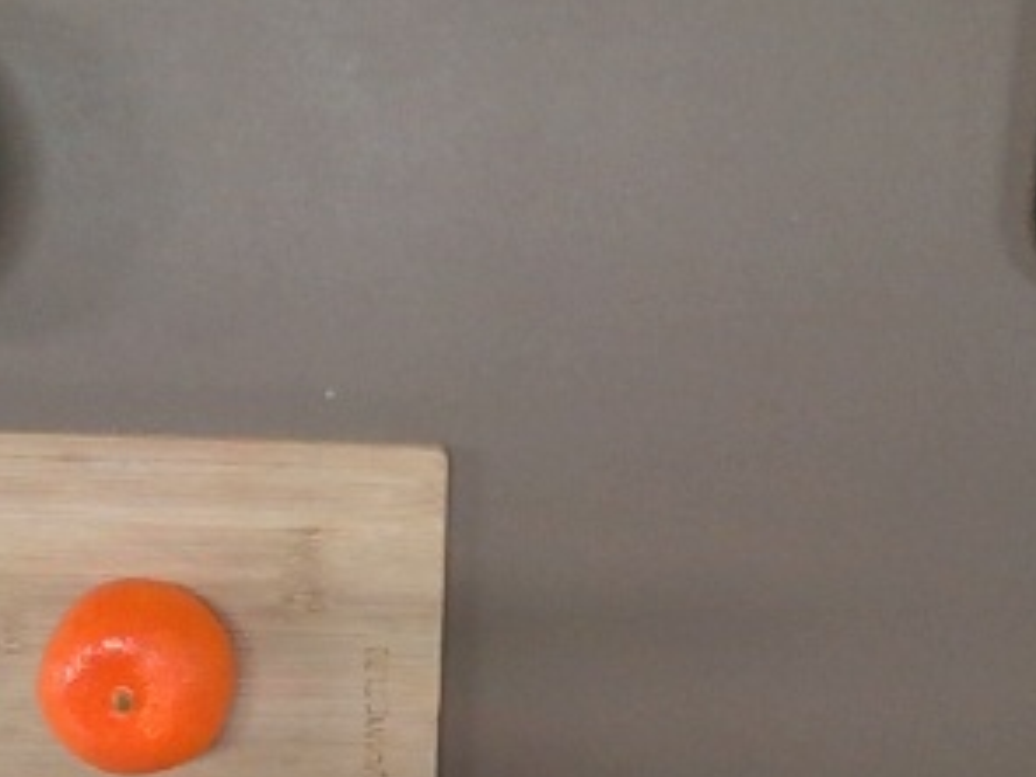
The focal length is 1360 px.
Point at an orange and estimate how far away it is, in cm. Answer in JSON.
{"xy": [141, 663], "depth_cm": 50.4}
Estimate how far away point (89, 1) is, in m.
0.536
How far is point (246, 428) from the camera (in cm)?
56.1
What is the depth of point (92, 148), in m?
0.544
